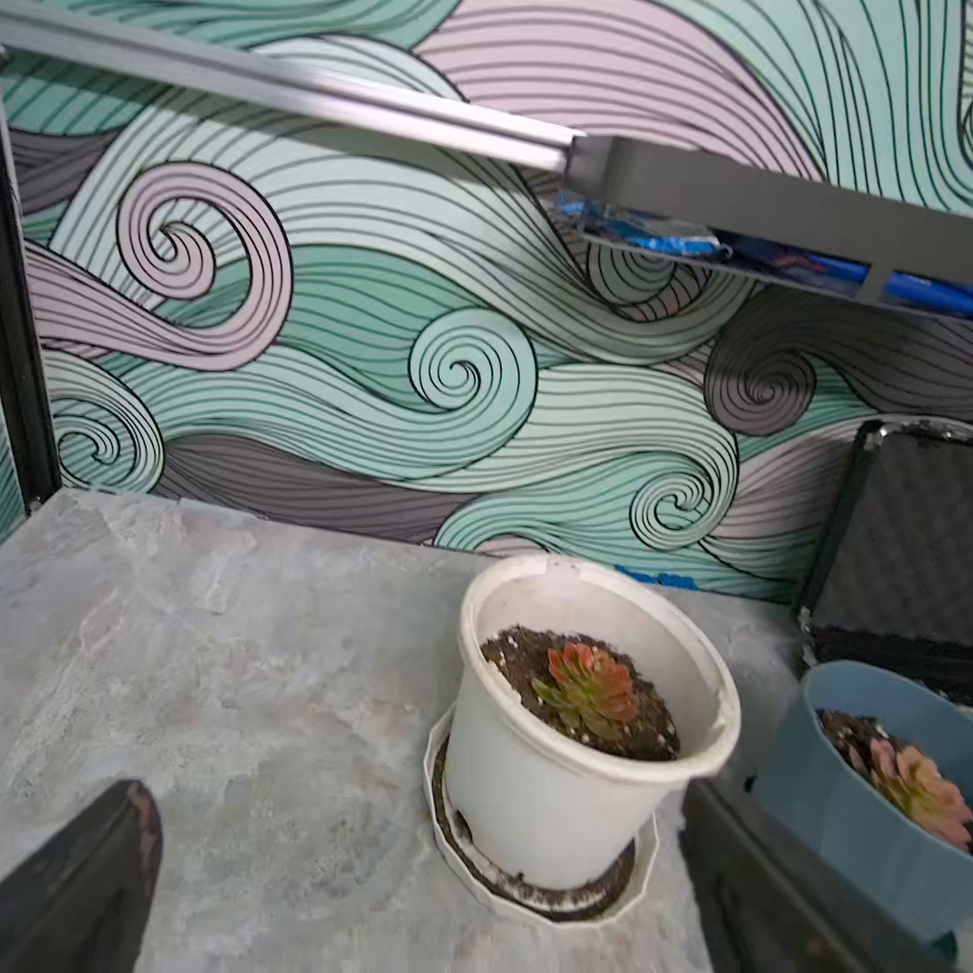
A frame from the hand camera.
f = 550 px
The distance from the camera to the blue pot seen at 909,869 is 29.6 cm.
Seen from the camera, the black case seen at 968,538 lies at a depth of 53.7 cm.
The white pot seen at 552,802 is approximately 19.2 cm in width.
